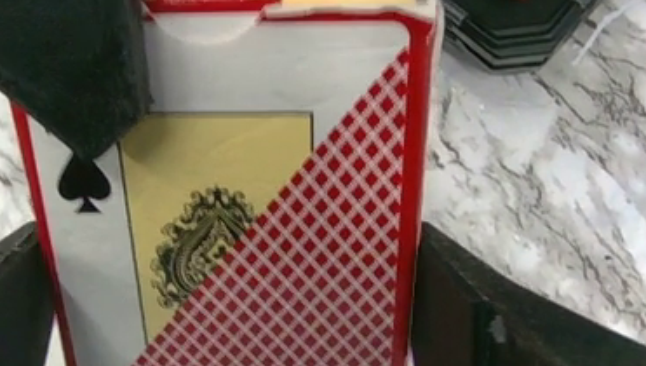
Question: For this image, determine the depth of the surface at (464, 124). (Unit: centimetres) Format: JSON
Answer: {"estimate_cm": 28.8}

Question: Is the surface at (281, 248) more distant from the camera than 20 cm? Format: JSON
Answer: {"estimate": false}

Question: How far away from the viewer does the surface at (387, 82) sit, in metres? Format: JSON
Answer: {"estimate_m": 0.111}

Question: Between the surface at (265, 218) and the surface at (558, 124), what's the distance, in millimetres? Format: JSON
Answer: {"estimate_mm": 187}

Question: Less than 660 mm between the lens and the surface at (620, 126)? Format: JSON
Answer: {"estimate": true}

